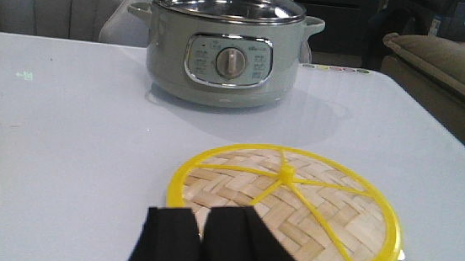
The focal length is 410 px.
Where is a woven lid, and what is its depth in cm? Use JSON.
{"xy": [326, 215], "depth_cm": 36.5}
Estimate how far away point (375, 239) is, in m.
0.360
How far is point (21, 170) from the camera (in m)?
0.438
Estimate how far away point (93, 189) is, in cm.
42.2
